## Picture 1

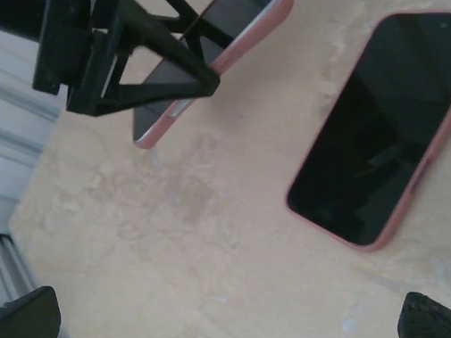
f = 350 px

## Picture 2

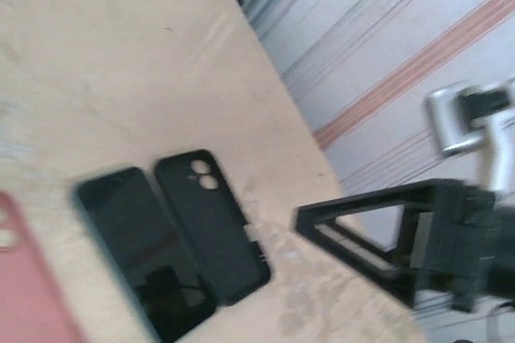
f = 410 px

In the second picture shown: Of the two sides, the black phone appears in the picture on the left.
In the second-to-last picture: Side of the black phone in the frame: right.
